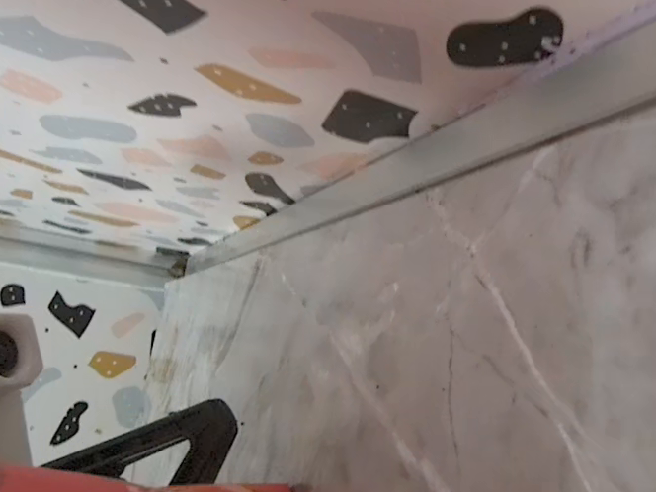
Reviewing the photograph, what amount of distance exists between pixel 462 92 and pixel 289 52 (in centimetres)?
6.4

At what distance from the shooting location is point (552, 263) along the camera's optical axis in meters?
0.153

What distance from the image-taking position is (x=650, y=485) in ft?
0.368

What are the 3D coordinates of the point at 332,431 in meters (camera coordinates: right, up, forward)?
(0.005, -0.064, 0.260)

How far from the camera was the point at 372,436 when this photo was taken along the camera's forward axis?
0.226 meters

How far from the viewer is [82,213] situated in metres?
0.630

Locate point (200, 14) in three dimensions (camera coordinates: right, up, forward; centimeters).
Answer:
(-4.0, 7.4, 24.3)

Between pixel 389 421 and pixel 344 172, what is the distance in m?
0.172

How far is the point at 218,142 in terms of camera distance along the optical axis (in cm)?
37.6

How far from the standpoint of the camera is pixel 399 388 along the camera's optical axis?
0.707ft

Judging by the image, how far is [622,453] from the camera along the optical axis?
12.0cm

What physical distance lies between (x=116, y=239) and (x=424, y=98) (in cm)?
53.6

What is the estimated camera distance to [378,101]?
272 millimetres

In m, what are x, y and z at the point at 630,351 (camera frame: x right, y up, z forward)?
(0.060, -0.020, 0.123)

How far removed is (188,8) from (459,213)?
0.114 metres

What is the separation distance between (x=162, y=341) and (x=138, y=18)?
46.4 centimetres

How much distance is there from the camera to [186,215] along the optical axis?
1.856ft
